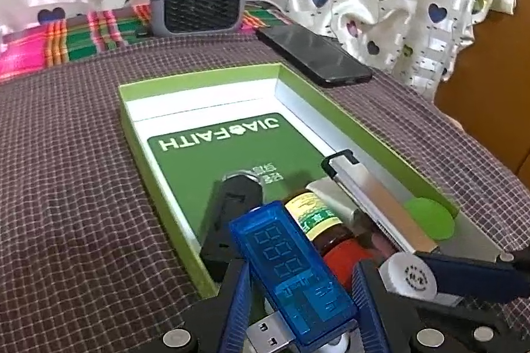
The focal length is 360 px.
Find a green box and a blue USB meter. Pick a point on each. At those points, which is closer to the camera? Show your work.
Green box: at (362, 130), depth: about 25.0 cm
Blue USB meter: at (291, 267), depth: about 11.8 cm
Compare the depths: 11.8 < 25.0
Closer to the camera: blue USB meter
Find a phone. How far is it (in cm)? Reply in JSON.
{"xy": [314, 56], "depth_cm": 40.1}
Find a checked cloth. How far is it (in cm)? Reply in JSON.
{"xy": [9, 223], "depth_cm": 16.9}
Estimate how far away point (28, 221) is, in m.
0.175
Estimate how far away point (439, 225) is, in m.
0.192
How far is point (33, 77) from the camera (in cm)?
29.5
